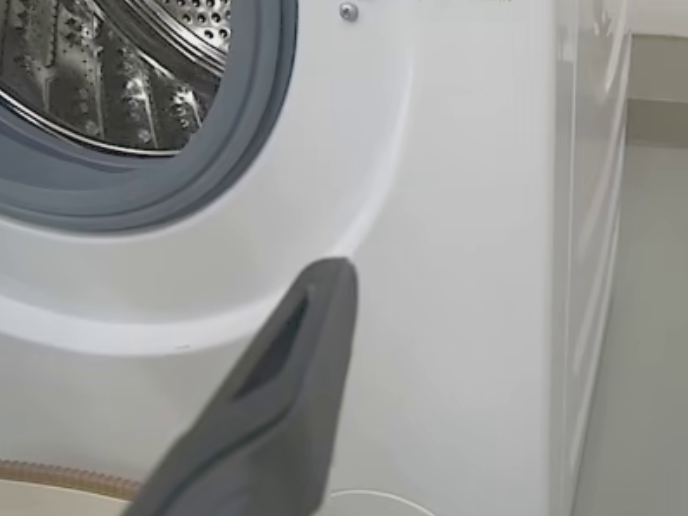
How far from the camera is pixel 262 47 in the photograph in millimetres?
403

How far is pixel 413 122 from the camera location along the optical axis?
1.240ft

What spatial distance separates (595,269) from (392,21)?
0.331 meters

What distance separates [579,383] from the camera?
587 mm

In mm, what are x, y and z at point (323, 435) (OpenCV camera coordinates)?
(-2, 18, 92)

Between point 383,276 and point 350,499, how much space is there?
18.1 centimetres

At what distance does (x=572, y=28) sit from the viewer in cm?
35.4

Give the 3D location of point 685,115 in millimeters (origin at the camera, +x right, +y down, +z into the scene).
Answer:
(447, -185, 1067)

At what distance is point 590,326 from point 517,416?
0.192m

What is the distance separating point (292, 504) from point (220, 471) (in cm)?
1.1

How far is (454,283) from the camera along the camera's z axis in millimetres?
422

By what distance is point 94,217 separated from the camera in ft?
1.683

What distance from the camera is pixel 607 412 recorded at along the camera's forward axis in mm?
739

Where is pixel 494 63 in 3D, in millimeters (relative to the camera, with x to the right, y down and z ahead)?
(62, -80, 345)

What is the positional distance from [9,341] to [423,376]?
270 mm

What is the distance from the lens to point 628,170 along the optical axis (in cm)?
106.7

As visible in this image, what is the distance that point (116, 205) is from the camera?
0.501m
